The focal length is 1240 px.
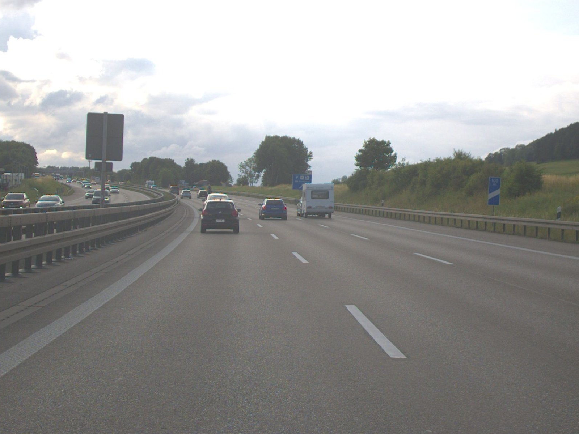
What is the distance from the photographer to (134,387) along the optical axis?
984cm

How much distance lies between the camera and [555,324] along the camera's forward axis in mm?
15264

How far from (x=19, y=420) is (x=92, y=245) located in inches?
926

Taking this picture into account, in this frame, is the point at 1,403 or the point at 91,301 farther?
the point at 91,301

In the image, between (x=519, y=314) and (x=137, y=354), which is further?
(x=519, y=314)

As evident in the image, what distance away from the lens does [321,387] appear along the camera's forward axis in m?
10.1

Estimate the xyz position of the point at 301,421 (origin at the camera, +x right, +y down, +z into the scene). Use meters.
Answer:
(0.09, 1.38, 8.45)

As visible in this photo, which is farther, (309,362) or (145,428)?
(309,362)

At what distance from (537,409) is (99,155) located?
34734mm

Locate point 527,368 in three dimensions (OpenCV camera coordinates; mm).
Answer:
(2159, 1365, 11257)

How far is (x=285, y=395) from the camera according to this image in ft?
31.2

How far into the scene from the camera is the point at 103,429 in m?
8.04

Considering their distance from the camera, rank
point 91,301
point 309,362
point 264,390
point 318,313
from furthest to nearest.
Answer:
1. point 91,301
2. point 318,313
3. point 309,362
4. point 264,390

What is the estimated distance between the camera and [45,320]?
48.8 ft

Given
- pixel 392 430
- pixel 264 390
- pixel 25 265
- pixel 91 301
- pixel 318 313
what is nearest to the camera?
pixel 392 430

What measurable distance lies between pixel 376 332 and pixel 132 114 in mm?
29739

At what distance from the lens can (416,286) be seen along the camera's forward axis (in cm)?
2136

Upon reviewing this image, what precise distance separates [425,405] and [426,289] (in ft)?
37.0

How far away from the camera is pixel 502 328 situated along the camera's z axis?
48.2 feet

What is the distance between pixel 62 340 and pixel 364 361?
11.0 feet

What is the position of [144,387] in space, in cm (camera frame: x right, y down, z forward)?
(-115, 134, 984)

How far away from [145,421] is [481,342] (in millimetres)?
5602

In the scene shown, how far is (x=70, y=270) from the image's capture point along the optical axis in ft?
78.1
